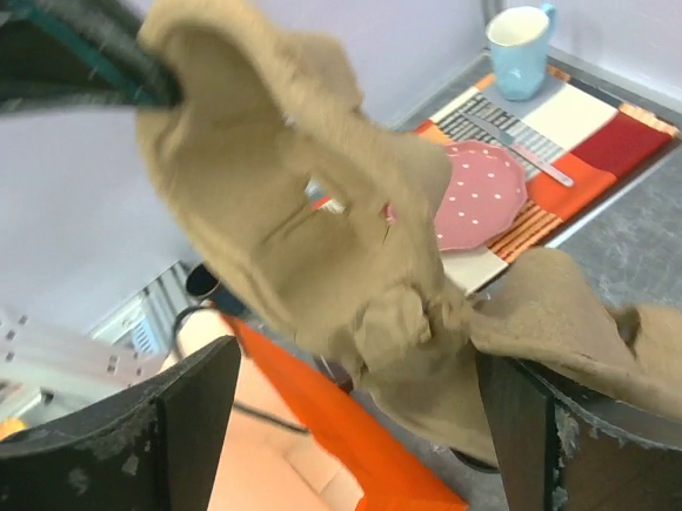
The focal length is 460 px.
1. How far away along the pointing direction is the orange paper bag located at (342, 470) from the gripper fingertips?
1.2 cm
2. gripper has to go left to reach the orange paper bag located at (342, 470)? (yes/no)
yes
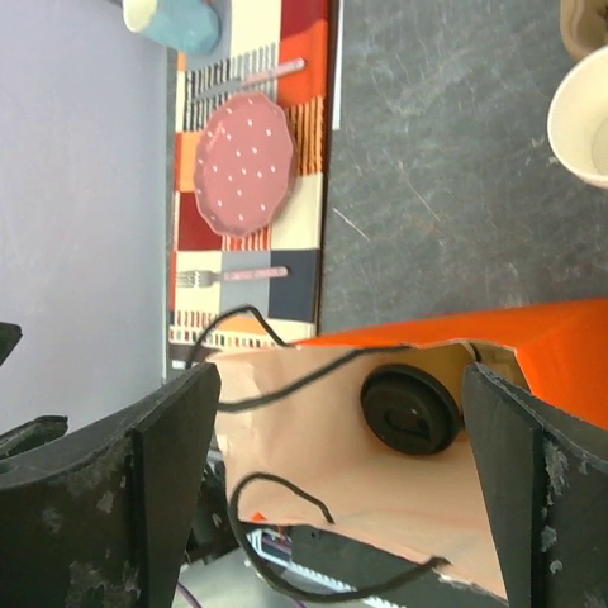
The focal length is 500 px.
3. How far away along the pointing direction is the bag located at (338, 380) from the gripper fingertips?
13.4 cm
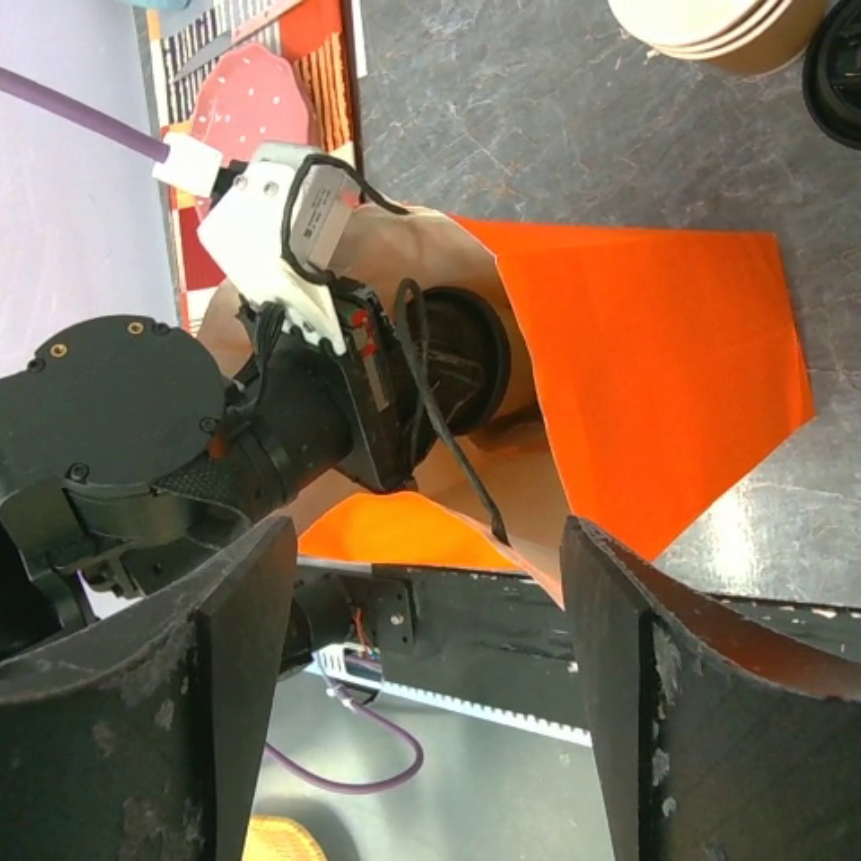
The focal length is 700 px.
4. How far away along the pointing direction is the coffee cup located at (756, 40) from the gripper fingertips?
27.2 cm
